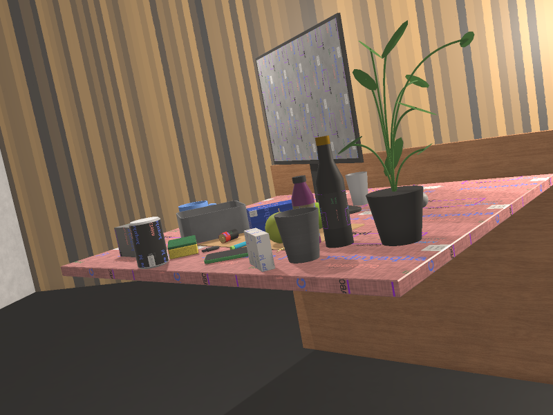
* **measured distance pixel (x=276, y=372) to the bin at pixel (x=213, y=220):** 3.0 feet
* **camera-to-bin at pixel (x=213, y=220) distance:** 4.9 feet
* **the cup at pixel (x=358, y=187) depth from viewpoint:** 5.4 feet
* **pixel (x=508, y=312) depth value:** 5.8 feet
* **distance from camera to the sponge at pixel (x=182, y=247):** 4.5 feet
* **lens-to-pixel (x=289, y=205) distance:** 4.6 feet
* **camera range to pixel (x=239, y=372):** 7.3 feet
